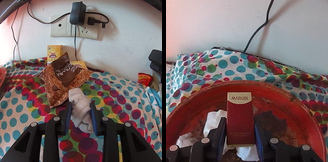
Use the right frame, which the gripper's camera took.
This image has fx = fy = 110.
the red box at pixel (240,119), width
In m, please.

0.026 meters

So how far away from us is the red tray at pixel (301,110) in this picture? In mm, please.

187 millimeters

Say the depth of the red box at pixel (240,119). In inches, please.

4.0 inches

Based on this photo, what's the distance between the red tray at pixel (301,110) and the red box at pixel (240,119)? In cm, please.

15.3 centimeters

